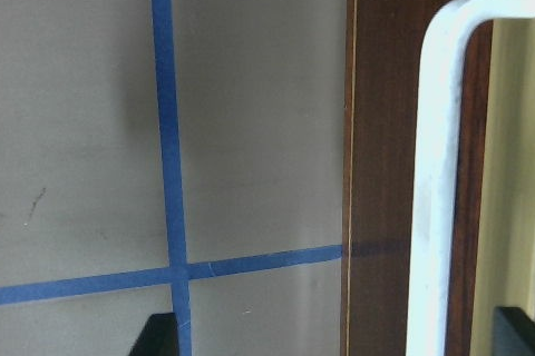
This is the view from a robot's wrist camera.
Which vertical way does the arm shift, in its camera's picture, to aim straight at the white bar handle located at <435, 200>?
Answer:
up
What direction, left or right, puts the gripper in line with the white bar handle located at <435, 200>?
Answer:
right
